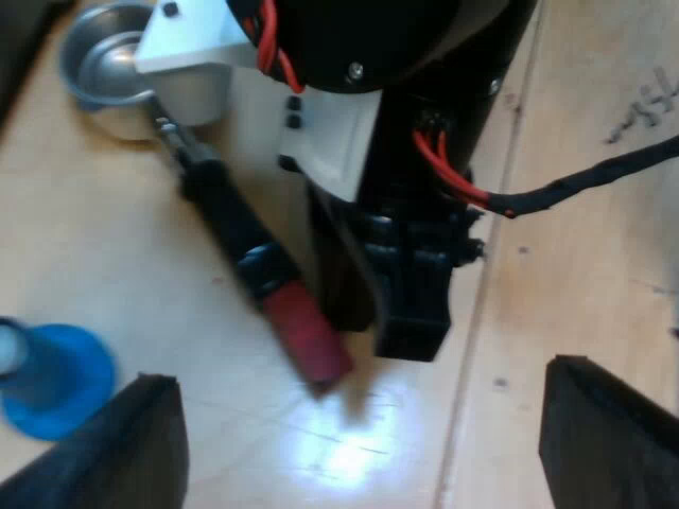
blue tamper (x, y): x=58, y=376
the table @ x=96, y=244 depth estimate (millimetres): 307
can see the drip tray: N
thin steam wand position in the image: not visible
